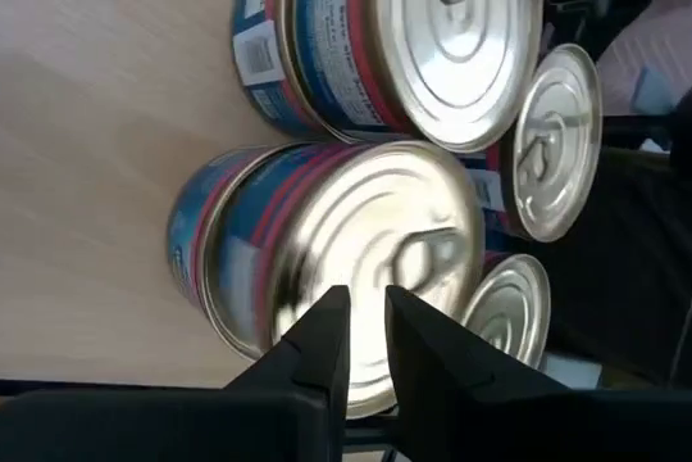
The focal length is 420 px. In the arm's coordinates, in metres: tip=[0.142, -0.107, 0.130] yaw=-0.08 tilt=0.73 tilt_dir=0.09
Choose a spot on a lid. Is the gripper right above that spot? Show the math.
Lid: pixel (556, 148)
Spot straight below the gripper: (207, 243)
Error right in the image ≈ 0.131 m
Error up in the image ≈ 0.039 m
Image right, in the arm's axes = (cos(yaw), sin(yaw)) = (cos(-0.08), sin(-0.08)) = (0.997, -0.080)
Image up, in the arm's axes = (-sin(yaw), cos(yaw)) = (0.080, 0.997)
Move = error right × image right + error up × image up = 0.131 × (0.997, -0.080) + 0.039 × (0.080, 0.997) = (0.134, 0.028) m
New position = tip + move = (0.142, -0.107) + (0.134, 0.028) = (0.276, -0.079) m
Length of the move = √(0.134² + 0.028²) = 0.137 m
Lined up (within 0.02 m)? 0.137 ≥ 0.02, so no
